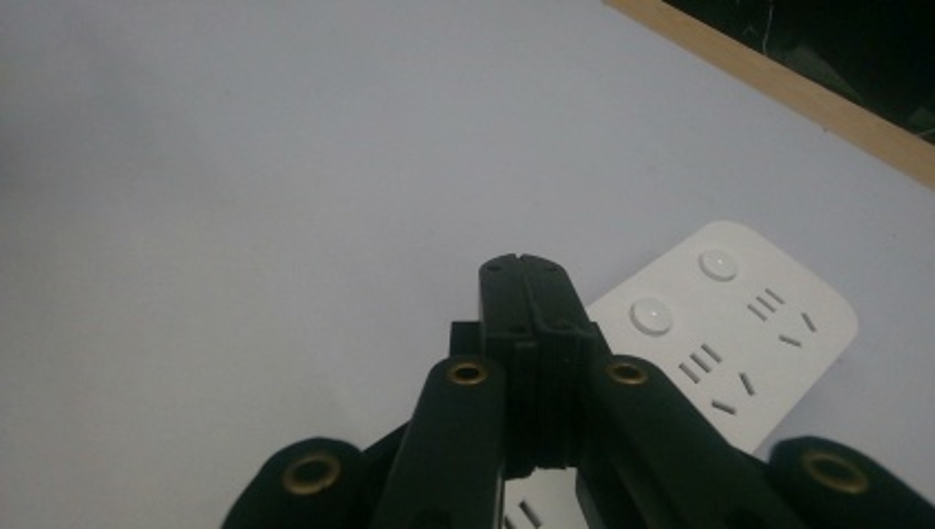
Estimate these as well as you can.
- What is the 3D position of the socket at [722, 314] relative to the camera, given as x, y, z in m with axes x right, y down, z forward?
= 0.095, 0.019, 0.177
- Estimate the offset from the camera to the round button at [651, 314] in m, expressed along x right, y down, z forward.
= 0.067, 0.018, 0.173
